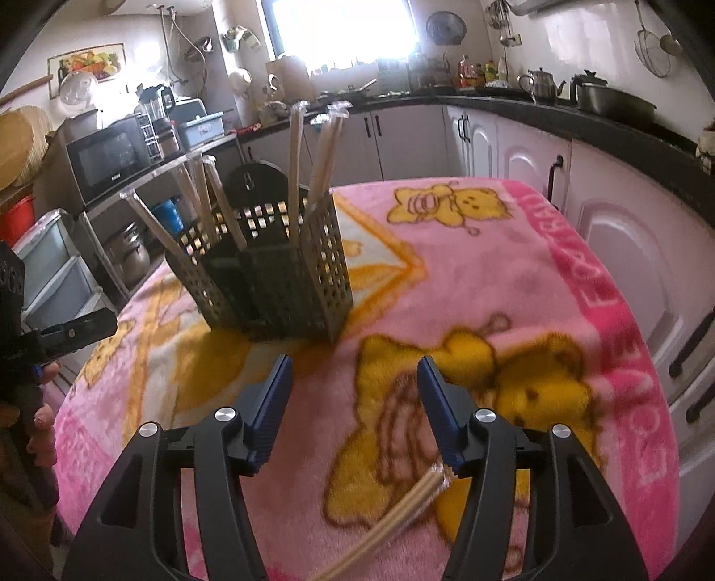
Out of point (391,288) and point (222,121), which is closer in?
Point (391,288).
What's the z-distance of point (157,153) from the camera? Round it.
86 cm.
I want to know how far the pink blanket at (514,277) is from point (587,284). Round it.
10 cm.
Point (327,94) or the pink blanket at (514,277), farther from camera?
Point (327,94).
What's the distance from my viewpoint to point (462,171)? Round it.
119 cm.
